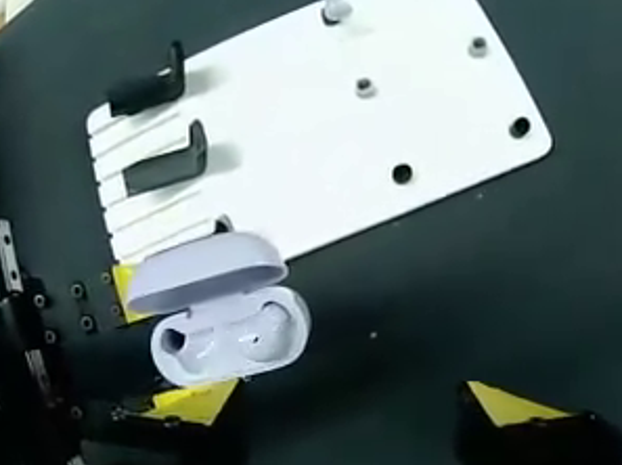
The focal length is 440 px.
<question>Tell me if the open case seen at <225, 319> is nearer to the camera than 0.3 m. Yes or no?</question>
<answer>Yes.</answer>
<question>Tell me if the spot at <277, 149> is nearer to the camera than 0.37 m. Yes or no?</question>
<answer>Yes.</answer>
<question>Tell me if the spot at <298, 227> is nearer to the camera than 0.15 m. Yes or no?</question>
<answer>No.</answer>
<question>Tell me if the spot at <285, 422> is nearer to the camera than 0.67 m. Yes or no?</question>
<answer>Yes.</answer>
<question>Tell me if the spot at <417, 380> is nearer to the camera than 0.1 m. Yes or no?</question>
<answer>No.</answer>
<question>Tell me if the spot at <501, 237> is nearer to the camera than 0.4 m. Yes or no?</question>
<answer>Yes.</answer>
